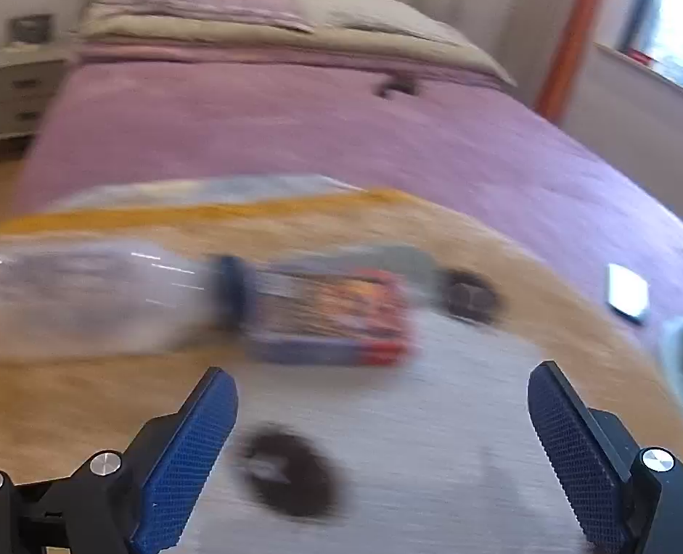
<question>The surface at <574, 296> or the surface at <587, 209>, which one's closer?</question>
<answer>The surface at <574, 296> sits closer.</answer>
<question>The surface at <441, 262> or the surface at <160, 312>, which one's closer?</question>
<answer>The surface at <160, 312> sits closer.</answer>
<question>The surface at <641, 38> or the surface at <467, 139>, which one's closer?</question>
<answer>The surface at <467, 139> sits closer.</answer>
